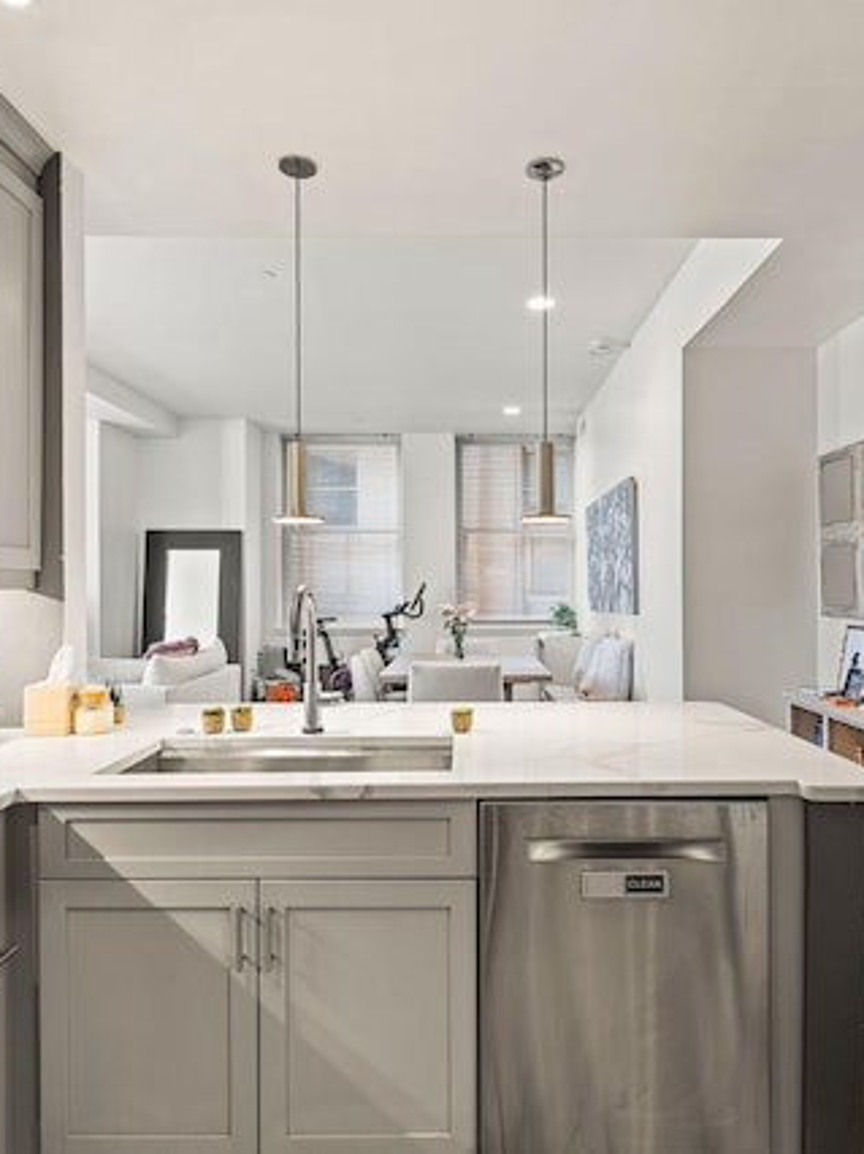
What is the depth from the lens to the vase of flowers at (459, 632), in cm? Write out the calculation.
Edge pixels: (462, 605), (455, 658)
Real size across the view: about 37.6 cm
Apparent size = sqrt((462 - 455)^2 + (658 - 605)^2) = 53 px
Focal length: about 930 px
Distance = focal length * real size / apparent size = 930 * 37.6 / 53 = 659.8 cm
